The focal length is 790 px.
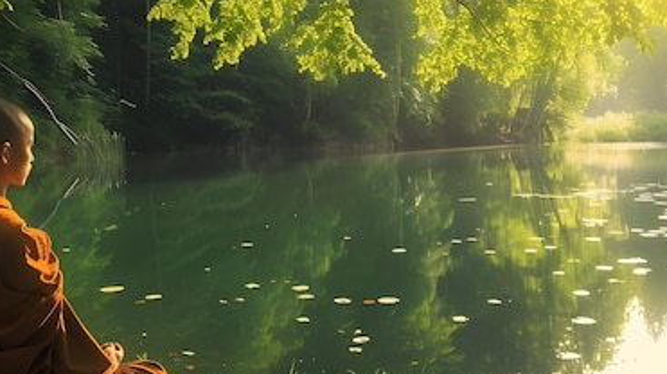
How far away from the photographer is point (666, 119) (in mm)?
56643

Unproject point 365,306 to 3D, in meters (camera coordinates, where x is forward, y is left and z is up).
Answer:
(8.68, -0.36, -1.32)

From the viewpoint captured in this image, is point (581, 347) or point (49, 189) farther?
point (49, 189)

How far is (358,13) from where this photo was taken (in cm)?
3799

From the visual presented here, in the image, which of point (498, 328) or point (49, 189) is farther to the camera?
point (49, 189)

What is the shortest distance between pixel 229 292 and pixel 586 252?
5.40m

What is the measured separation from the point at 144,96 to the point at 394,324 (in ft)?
90.0

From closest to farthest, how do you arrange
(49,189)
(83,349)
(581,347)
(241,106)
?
(83,349)
(581,347)
(49,189)
(241,106)

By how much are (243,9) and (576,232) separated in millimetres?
8101

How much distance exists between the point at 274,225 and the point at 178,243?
2282 millimetres

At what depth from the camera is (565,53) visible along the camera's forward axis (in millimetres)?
7224

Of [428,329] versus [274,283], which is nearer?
[428,329]

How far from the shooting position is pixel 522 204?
57.3ft

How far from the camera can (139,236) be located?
43.7ft

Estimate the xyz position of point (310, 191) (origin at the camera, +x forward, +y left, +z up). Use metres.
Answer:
(20.20, 0.60, -0.12)

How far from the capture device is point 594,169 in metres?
27.9

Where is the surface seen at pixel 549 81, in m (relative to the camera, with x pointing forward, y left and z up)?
(46.25, -12.44, 6.04)

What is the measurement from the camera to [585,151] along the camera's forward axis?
41.6 metres

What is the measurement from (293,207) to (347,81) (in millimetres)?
22519

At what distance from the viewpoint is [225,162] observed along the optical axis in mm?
31390

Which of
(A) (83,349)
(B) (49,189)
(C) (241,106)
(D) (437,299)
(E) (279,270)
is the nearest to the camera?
(A) (83,349)

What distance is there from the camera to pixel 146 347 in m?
7.02

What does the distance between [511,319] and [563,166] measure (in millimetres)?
23086
